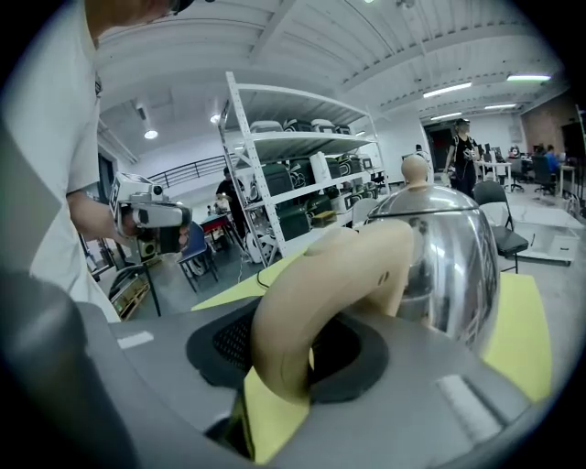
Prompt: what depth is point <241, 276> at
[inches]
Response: Approximately 63.2 in.

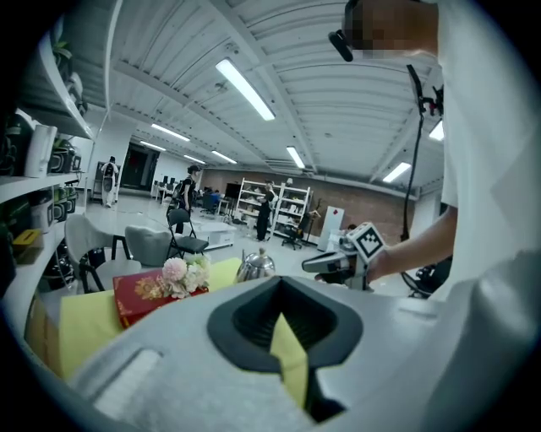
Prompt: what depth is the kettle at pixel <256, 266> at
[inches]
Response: Approximately 14.4 in.

